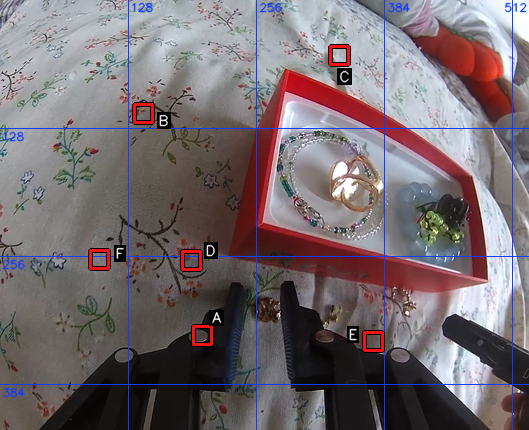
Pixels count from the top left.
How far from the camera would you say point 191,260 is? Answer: 12.0 cm.
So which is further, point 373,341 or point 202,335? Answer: Point 373,341.
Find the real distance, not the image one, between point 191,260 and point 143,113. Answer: 10.0 cm.
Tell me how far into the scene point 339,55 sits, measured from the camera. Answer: 26.3 cm.
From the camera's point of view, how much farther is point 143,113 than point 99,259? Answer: 3.3 cm.
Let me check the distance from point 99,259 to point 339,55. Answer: 34.9 cm.
